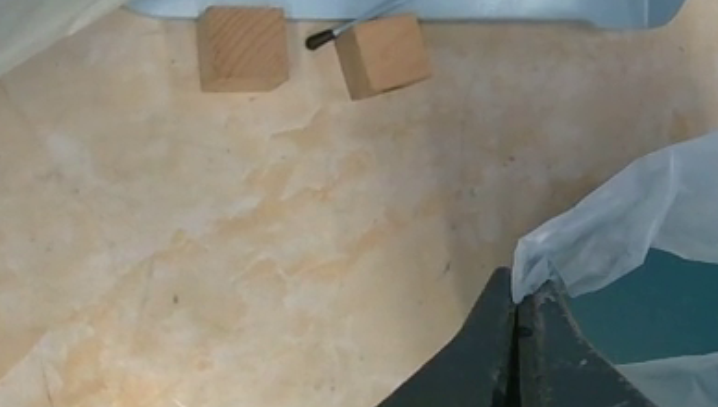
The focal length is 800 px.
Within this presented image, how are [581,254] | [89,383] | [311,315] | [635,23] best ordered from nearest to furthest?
[581,254] → [89,383] → [311,315] → [635,23]

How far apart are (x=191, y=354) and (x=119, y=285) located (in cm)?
4.0

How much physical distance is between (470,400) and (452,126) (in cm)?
31.0

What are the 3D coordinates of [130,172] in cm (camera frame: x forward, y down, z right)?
(34.5, -1.3, -8.9)

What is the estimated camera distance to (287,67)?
0.336 meters

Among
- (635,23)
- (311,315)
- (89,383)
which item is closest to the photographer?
(89,383)

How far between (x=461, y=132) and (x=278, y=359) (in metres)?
0.136

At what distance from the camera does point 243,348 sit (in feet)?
1.166

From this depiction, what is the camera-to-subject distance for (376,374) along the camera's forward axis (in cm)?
37.3

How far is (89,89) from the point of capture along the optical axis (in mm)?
341

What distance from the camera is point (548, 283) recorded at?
0.437 feet

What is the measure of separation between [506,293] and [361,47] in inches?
9.09

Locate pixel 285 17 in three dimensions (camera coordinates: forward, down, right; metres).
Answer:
(0.335, -0.075, -0.028)

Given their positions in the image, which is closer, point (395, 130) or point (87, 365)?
point (87, 365)

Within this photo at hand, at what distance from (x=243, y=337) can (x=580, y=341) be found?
0.265 m

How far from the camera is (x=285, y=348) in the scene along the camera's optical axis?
36.1 centimetres

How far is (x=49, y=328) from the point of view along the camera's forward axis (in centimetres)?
33.4

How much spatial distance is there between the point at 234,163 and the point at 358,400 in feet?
0.390

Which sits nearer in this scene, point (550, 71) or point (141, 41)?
point (141, 41)

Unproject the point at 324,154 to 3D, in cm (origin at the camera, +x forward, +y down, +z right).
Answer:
(36.9, -2.2, -1.4)

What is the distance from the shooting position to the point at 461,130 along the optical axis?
39.1 centimetres

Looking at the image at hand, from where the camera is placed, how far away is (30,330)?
33.2 centimetres

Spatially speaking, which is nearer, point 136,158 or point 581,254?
point 581,254
